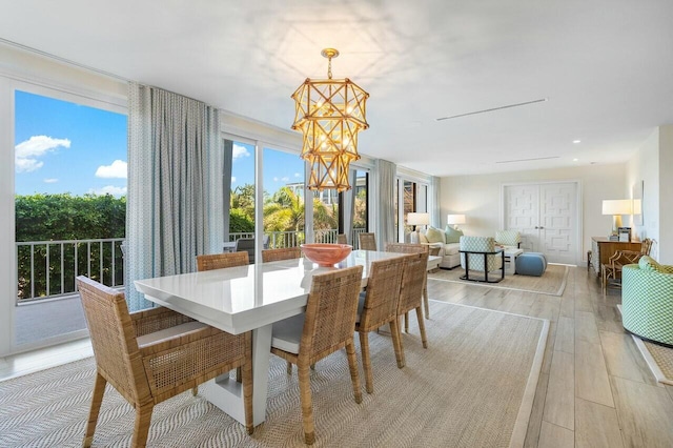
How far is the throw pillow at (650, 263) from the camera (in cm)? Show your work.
Opposite edges: (638, 261), (662, 265)
Physical size ≈ 22.4 cm
Apparent size = √((662 − 638)² + (265 − 261)²) = 24 px
Focal length ≈ 320 px
Depth = focal length × physical size ÷ apparent size = 320 × 22.4 ÷ 24 = 298.7 cm
